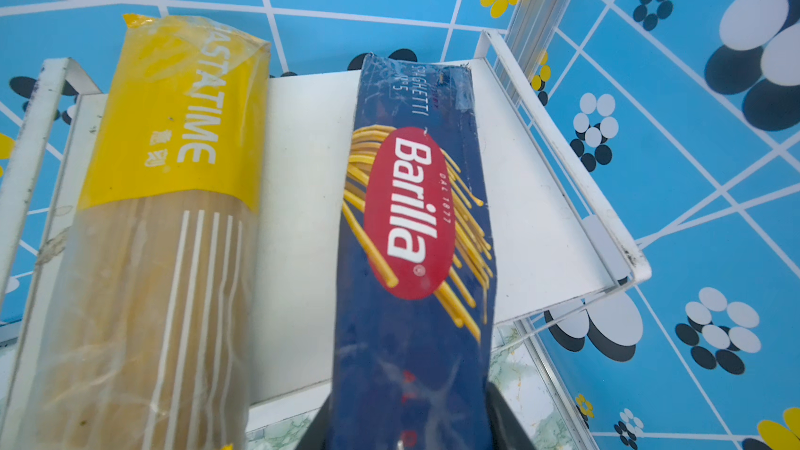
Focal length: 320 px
Which side of the image, right or left, is farther from the yellow pack?
Answer: right
Suppose a toy car drives from the yellow pack straight to the photo's right side. Does it have to cross the middle of the photo?
Answer: yes
